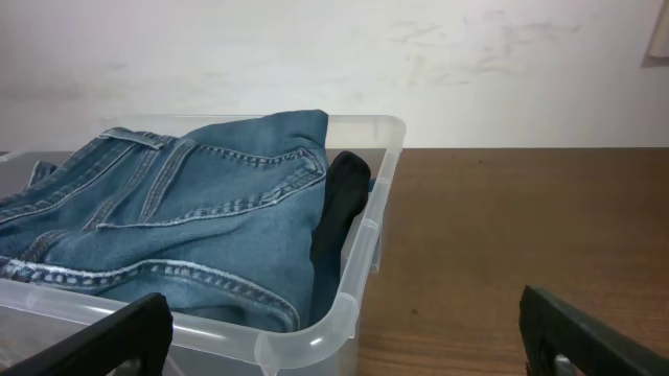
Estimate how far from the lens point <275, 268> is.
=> Approximately 7.7 in.
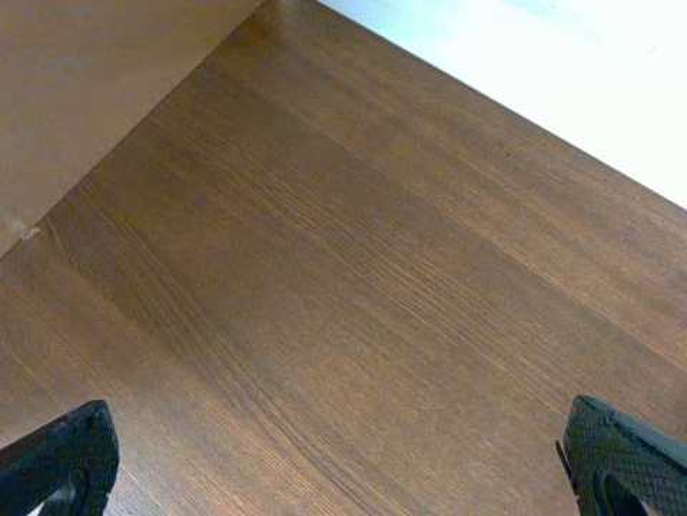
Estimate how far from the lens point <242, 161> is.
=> Approximately 20.3 in.
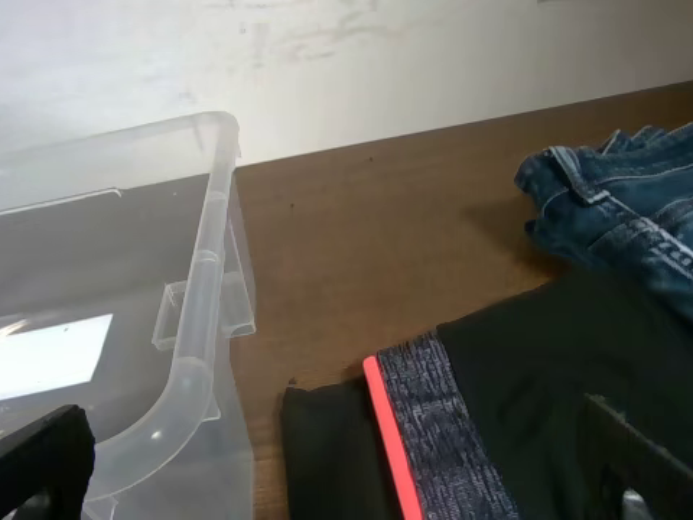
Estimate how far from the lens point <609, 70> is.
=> Approximately 24.0 in.
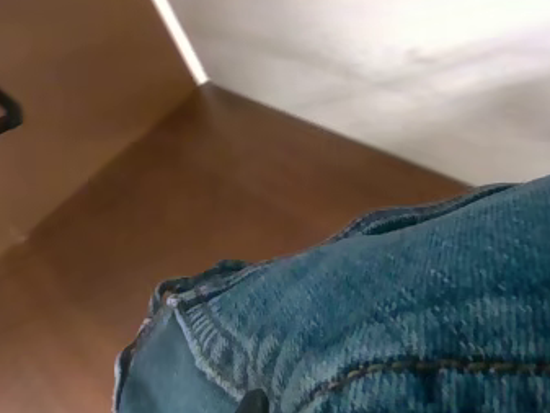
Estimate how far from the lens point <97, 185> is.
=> Approximately 36.3 in.
